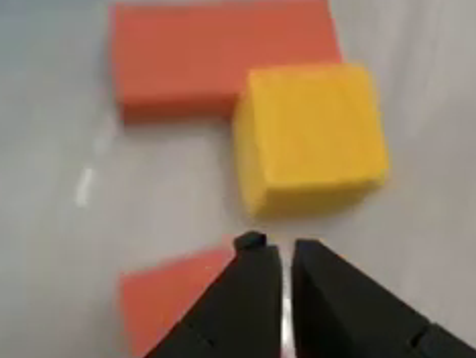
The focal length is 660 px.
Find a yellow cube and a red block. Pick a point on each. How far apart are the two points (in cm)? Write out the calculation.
Yellow cube: at (310, 137), depth ≈ 15.5 cm
Red block: at (188, 45), depth ≈ 17.5 cm
Difference across the image ≈ 3.9 cm
Depth difference = 17.5 - 15.5 = 2.0 cm
Total distance = √(difference across the image² + depth difference²) = √(3.9² + 2.0²) = 4.4 cm
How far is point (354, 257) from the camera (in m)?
0.18
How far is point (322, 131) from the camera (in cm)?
15.6
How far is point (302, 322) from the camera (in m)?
0.09
